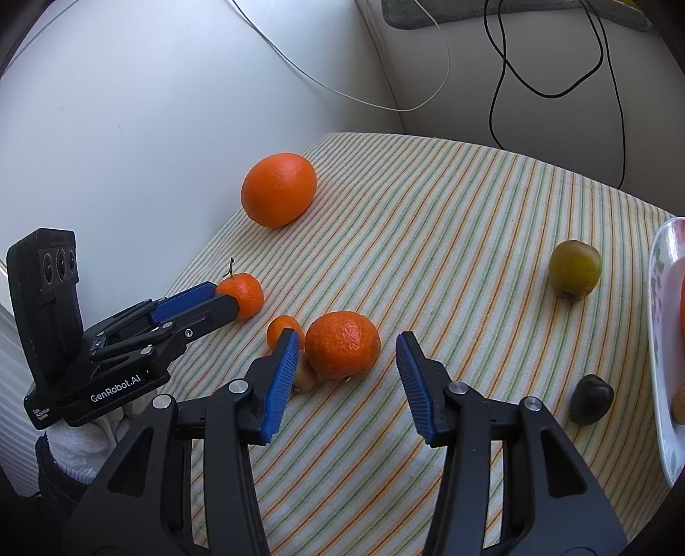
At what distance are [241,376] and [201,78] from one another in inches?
11.87

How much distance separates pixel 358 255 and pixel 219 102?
9.51 inches

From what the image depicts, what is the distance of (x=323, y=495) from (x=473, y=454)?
0.306 ft

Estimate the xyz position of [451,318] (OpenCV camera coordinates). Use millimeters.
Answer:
(58, 26, 132)

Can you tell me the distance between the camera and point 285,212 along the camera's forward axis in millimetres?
222

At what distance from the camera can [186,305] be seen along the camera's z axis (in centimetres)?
17.5

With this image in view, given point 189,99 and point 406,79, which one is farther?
point 406,79

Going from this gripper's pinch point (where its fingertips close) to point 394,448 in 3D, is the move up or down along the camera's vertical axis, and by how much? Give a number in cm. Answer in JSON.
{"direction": "down", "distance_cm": 4.8}

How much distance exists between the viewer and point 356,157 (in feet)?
0.875

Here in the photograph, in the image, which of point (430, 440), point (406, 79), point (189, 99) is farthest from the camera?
point (406, 79)

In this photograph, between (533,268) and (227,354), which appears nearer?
(533,268)

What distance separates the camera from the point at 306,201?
232 mm

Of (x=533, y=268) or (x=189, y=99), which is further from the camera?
(x=189, y=99)

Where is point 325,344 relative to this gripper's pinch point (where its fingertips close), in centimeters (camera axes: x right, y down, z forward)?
(-1.0, -0.3, -1.2)

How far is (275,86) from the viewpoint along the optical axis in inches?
10.60

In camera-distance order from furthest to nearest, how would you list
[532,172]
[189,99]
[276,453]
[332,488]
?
1. [189,99]
2. [532,172]
3. [276,453]
4. [332,488]

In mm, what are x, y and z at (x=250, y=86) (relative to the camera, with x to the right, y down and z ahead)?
(-114, -223, 247)

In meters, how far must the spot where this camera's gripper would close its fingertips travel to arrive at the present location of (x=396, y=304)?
0.040

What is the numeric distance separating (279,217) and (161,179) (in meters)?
0.149

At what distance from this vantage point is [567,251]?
98 millimetres

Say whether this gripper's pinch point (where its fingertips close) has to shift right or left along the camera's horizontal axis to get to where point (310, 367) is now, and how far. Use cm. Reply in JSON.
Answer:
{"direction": "left", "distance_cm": 1.9}

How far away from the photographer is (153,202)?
0.733ft

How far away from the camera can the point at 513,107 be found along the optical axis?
10.92 inches

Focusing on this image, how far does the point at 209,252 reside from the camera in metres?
0.271

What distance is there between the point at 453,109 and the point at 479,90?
0.216 feet

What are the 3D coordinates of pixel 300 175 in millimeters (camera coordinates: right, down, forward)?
(-38, -83, 219)
